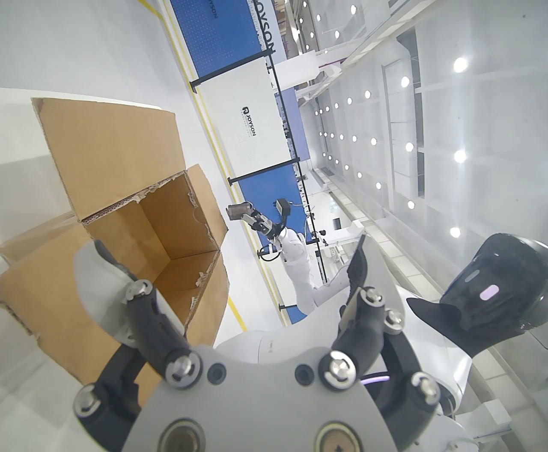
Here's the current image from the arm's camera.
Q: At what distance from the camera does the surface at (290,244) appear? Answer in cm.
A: It's roughly 75.1 cm from the lens.
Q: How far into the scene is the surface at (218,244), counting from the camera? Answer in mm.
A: About 574 mm from the camera.
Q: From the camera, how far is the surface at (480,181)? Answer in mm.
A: The camera is 3667 mm from the surface at (480,181).
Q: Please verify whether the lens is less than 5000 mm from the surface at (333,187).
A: Nope
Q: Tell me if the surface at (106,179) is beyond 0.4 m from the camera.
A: Nope
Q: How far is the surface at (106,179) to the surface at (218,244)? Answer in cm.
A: Straight line: 35.6 cm.
